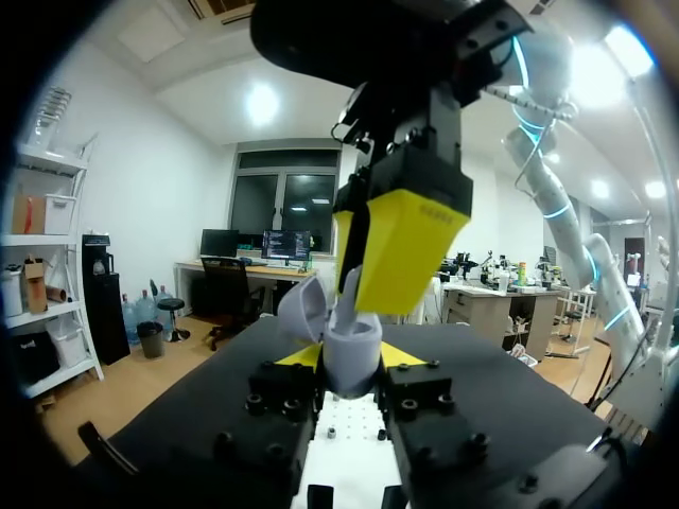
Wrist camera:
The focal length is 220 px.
Point column 248, row 346 has a depth from the camera of 44 centimeters.
Point column 268, row 264 appears at a camera distance of 249 centimeters.
From where the picture was taken, point column 305, row 232 is about 245 centimeters away.
